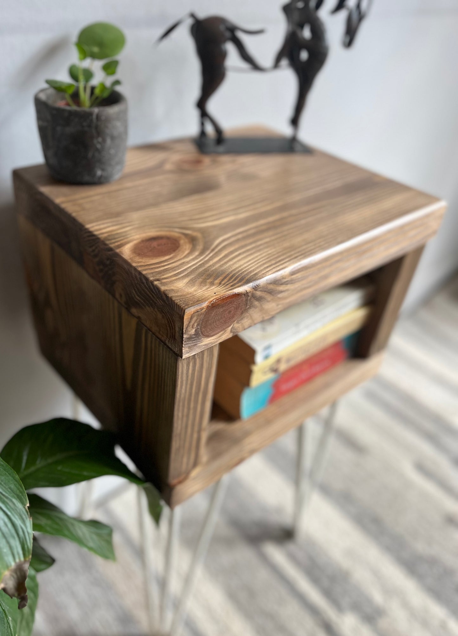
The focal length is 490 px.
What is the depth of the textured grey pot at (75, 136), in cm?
53.7
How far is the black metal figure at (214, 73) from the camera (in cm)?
62.2
